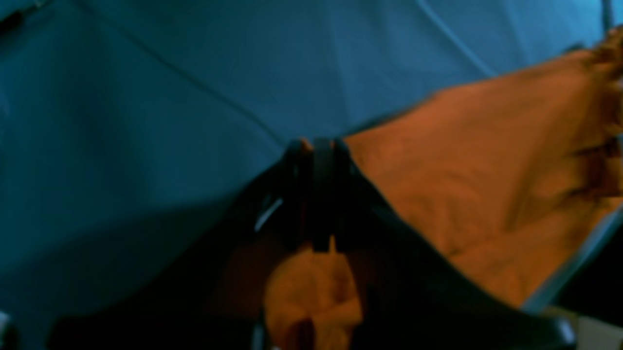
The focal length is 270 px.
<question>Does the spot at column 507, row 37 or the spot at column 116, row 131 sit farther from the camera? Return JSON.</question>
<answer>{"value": "spot at column 507, row 37"}</answer>
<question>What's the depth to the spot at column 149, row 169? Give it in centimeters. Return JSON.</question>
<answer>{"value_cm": 14.0}</answer>
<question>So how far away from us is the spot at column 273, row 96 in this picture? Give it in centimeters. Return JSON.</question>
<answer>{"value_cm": 16.7}</answer>
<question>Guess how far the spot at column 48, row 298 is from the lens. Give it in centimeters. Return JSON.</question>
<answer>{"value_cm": 12.1}</answer>
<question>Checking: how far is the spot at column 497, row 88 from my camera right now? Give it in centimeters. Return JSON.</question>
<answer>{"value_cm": 25.1}</answer>
